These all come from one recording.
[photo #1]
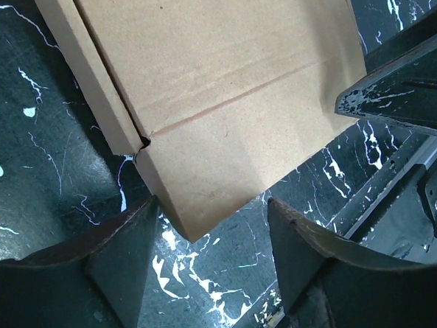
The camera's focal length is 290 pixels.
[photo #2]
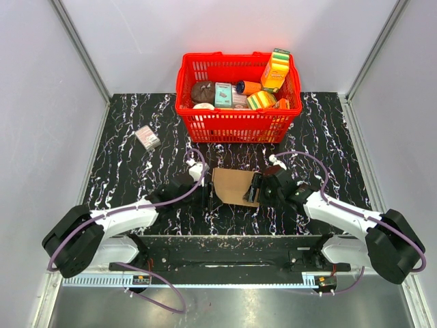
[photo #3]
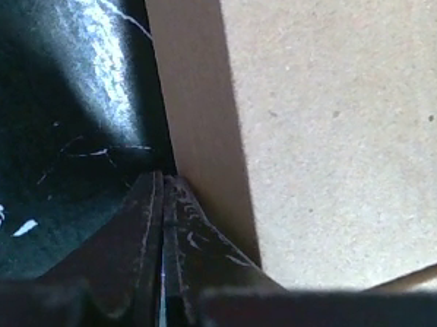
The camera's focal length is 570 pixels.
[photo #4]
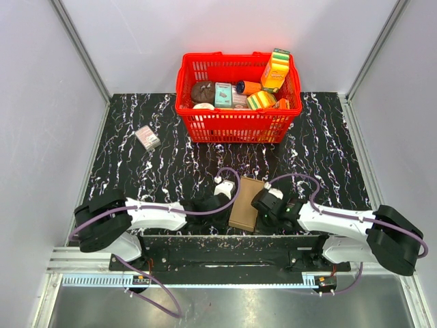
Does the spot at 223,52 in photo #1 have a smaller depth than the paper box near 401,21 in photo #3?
No.
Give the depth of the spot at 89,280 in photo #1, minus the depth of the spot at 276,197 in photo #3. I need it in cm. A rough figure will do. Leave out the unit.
-4
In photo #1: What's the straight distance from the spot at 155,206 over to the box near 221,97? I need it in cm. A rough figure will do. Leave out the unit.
6
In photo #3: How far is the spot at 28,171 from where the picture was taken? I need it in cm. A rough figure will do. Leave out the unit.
14
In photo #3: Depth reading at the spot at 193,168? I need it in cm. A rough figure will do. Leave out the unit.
13
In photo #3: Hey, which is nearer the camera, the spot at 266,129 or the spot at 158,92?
spot at 266,129
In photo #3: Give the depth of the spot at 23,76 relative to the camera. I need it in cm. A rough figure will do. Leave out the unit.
13
